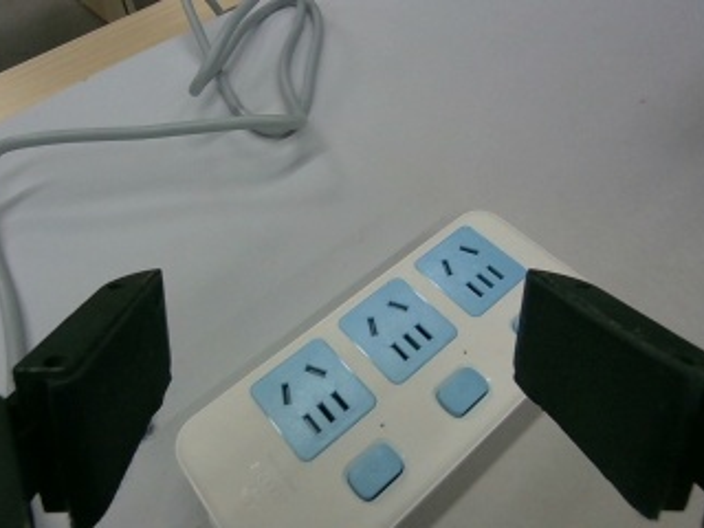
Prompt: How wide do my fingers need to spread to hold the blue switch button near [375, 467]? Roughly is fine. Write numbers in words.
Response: Eighteen millimetres

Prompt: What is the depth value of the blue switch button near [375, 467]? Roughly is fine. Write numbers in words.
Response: One hundred fifty-eight millimetres

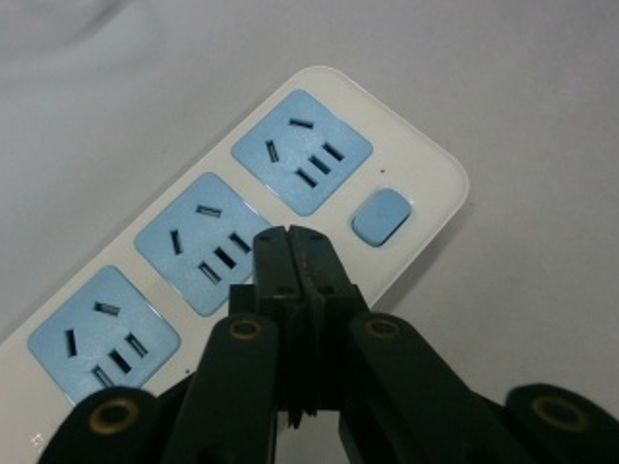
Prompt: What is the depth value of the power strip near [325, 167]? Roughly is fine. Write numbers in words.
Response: One hundred thirty-five millimetres

